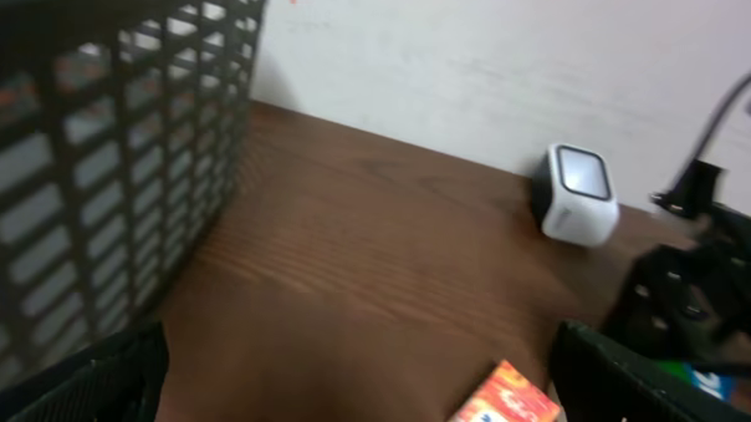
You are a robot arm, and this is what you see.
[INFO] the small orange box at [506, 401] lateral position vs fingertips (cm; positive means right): 12
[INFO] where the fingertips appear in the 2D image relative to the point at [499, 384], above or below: above
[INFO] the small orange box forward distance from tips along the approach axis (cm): 14
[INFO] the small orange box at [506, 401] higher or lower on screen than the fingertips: lower
